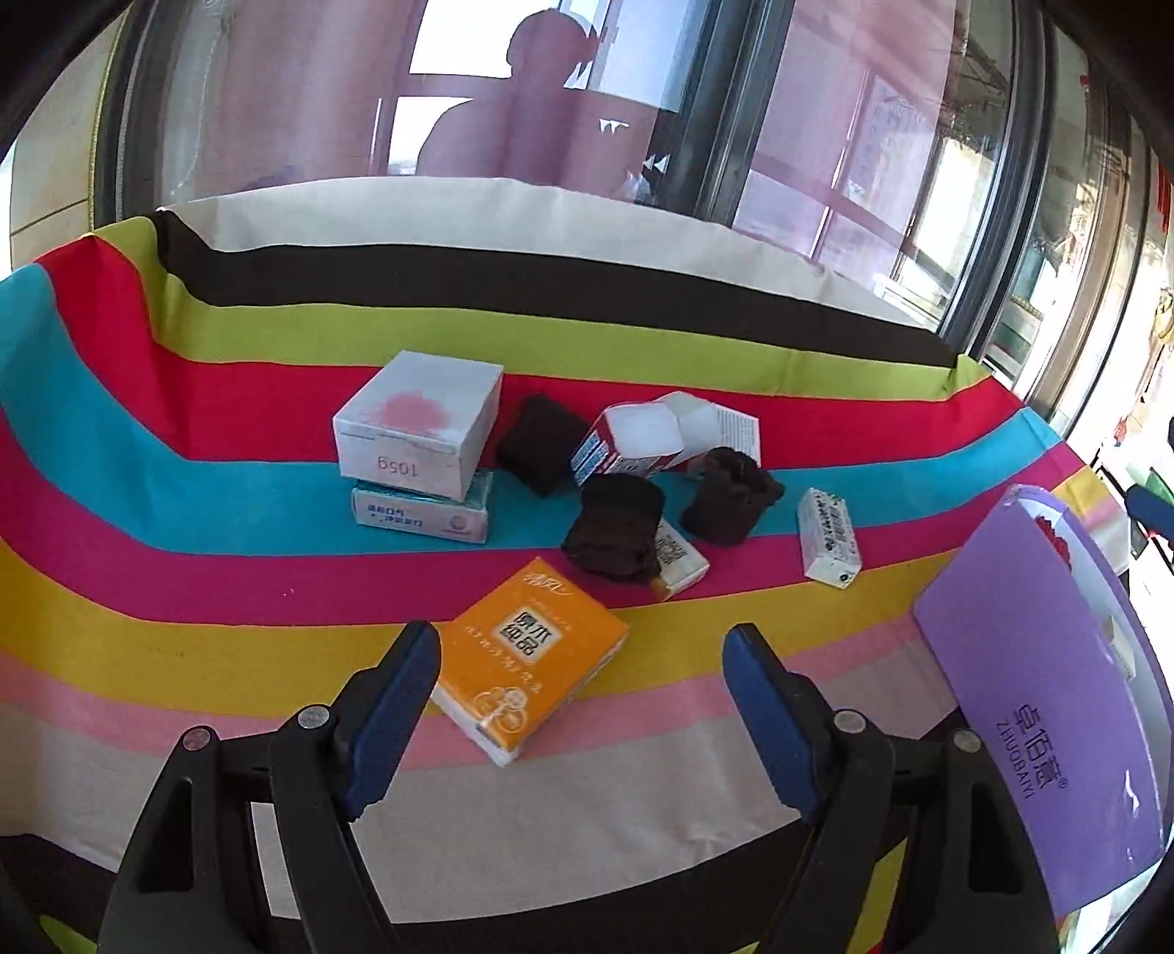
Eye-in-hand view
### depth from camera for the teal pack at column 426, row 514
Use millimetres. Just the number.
213

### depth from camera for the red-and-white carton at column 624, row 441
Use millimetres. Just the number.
213

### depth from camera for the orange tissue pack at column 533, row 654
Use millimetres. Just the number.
158

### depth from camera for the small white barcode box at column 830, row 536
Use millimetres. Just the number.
262

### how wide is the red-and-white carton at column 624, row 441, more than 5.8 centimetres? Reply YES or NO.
NO

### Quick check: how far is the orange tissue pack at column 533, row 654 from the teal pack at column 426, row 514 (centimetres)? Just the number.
9.4

